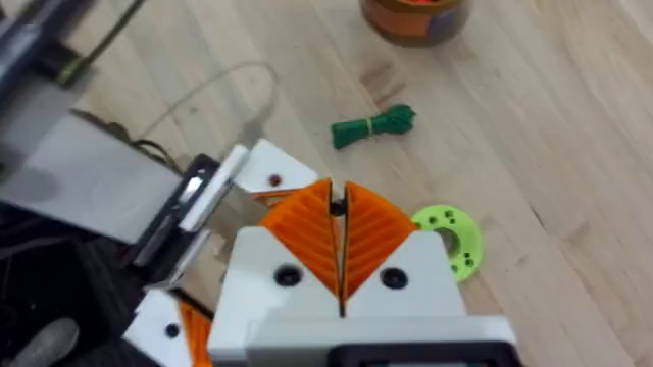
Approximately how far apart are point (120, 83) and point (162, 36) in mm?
81

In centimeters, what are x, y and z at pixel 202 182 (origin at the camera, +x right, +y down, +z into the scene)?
(-8.9, 0.3, 26.0)

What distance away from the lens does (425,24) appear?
1.342ft

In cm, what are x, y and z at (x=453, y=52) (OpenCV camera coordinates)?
(15.0, -15.4, 45.7)

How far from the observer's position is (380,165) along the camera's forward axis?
448mm

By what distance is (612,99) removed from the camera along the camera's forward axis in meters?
0.441

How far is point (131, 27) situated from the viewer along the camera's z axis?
48.6 centimetres

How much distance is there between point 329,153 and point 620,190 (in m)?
0.341

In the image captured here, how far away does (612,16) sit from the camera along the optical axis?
0.452m

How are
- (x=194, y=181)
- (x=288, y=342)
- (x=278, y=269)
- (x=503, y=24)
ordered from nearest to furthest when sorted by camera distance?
(x=288, y=342), (x=278, y=269), (x=194, y=181), (x=503, y=24)

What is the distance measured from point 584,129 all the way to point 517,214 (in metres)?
0.129

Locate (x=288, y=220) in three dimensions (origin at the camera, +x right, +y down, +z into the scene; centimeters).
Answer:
(-1.9, 1.9, 16.4)

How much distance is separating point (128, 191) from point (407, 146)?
311mm

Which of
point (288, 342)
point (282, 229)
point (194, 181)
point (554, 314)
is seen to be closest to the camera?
point (288, 342)

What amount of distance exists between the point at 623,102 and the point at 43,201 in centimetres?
56.4

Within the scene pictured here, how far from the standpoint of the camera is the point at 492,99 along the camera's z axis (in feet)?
1.472

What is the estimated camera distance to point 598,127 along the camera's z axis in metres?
0.439

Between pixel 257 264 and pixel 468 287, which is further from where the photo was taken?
pixel 468 287

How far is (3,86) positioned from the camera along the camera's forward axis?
15.9cm

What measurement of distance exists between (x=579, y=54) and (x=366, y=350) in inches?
19.36

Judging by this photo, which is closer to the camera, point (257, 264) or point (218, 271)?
point (257, 264)

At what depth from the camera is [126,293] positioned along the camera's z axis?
1380mm
